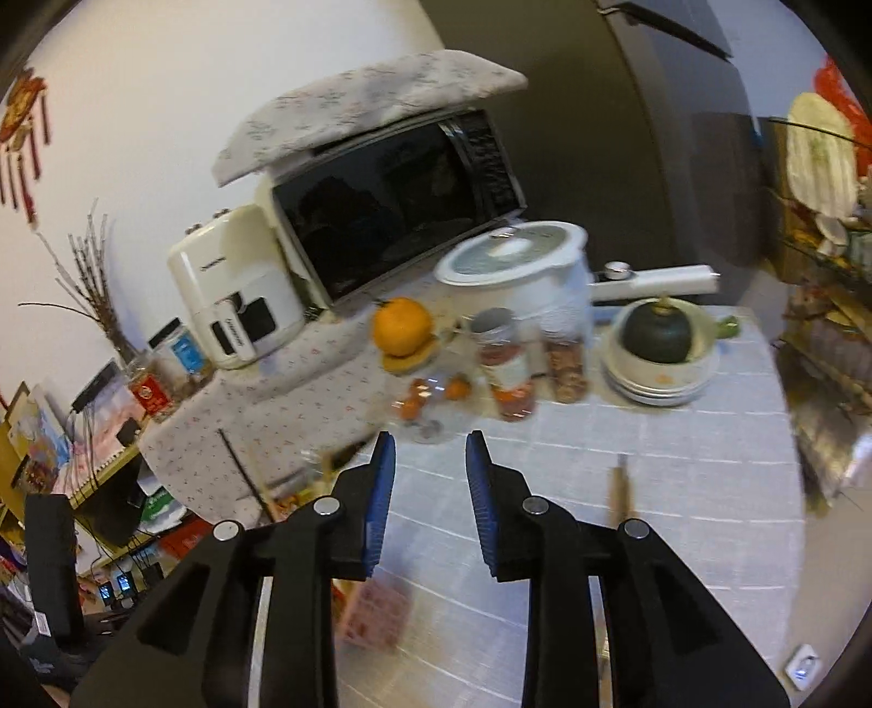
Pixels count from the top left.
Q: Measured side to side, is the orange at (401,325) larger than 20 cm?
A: No
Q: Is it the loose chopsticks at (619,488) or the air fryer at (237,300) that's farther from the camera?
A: The farther one is the air fryer.
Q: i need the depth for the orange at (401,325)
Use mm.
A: I'd say 408 mm.
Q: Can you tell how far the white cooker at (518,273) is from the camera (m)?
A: Approximately 0.39 m.
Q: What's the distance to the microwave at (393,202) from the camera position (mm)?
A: Looks like 544 mm.
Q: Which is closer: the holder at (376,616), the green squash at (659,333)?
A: Should be the holder.
